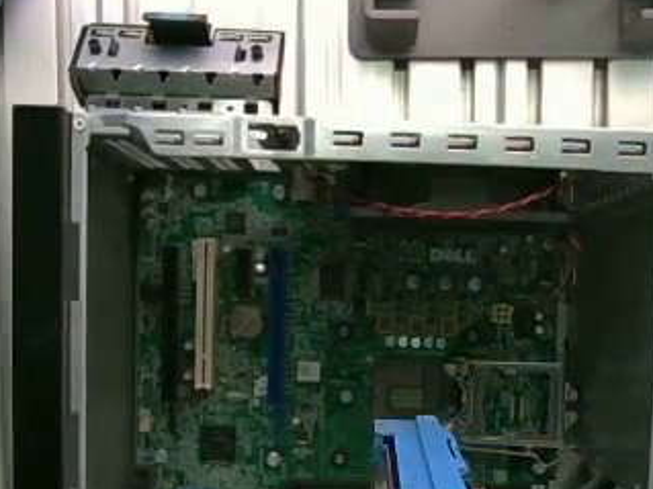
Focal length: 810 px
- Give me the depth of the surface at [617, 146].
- 31.1 centimeters
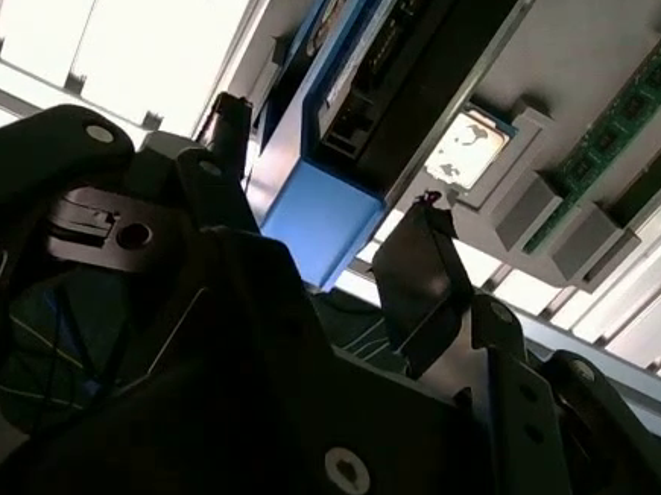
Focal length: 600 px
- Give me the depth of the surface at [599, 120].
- 28.0 centimeters
